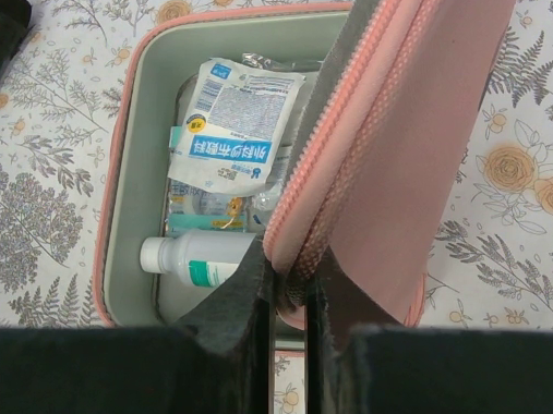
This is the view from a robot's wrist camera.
Side offset from my fingertips to the white bottle?
[A] 6.9 centimeters left
[B] 6.9 centimeters right
[A] 6.9 centimeters left
After a 7.9 centimeters push forward along its pointing axis, is the end effector still shy of the white bottle?
[A] No
[B] Yes
[B] Yes
